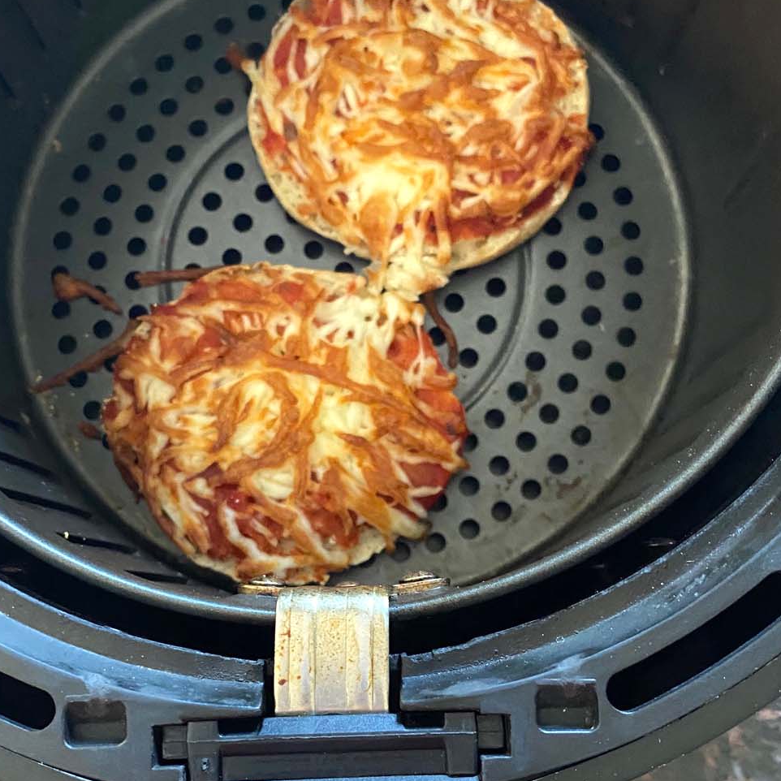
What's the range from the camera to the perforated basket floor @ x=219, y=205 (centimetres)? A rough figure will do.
38 centimetres or so.
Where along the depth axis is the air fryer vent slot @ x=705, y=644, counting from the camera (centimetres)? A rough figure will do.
Approximately 27 centimetres.
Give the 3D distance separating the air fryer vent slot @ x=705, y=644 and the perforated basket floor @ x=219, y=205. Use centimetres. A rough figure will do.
My estimate is 20 centimetres.
